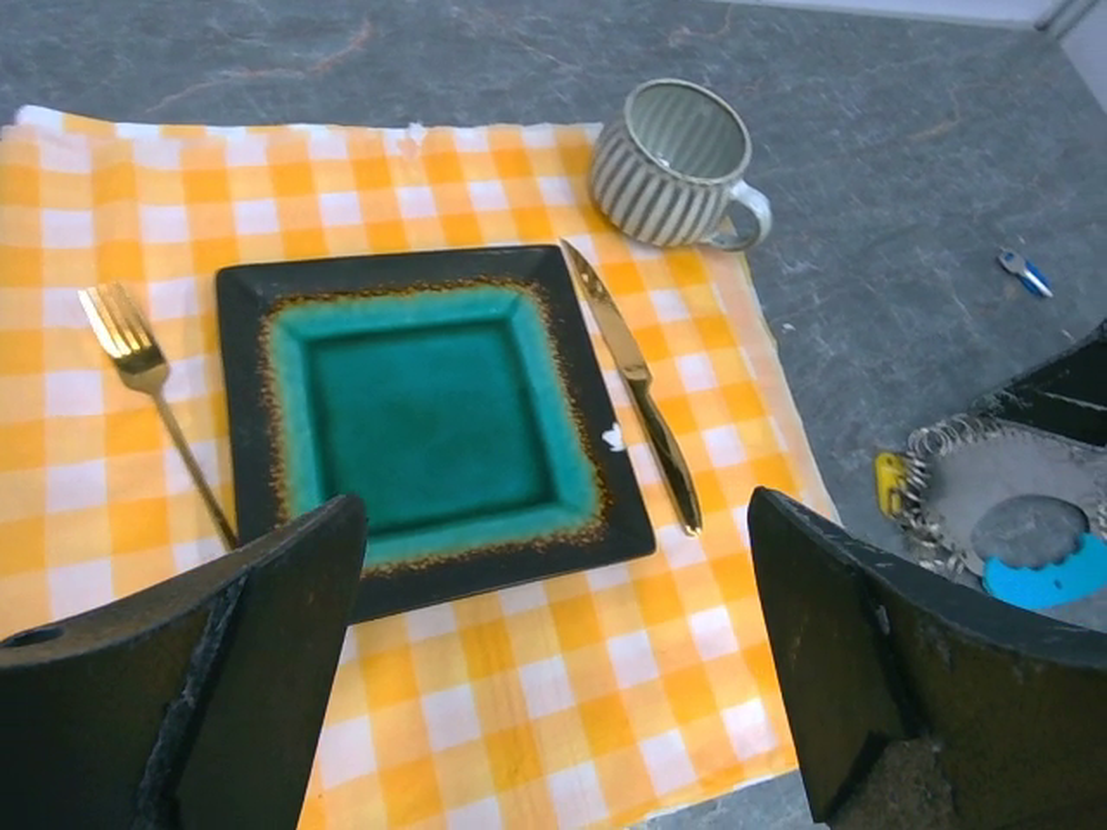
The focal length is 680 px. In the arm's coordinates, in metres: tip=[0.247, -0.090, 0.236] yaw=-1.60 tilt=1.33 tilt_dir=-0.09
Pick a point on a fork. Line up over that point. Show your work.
Fork: pixel (140, 365)
Where the gripper would land: (460, 636)
Error right in the picture ≈ -0.180 m
Error up in the picture ≈ 0.134 m
Picture right, in the arm's axes = (cos(yaw), sin(yaw)) = (cos(-1.60), sin(-1.60)) = (-0.029, -1.000)
Picture up, in the arm's axes = (-sin(yaw), cos(yaw)) = (1.000, -0.029)
Move = error right · picture right + error up · picture up = -0.180 · (-0.029, -1.000) + 0.134 · (1.000, -0.029) = (0.139, 0.176) m
Goal = tip + move = (0.247, -0.090) + (0.139, 0.176) = (0.386, 0.086) m
Distance to move = √(0.139² + 0.176²) = 0.224 m
Lined up before the move (within 0.02 m)? 0.224 ≥ 0.02, so no
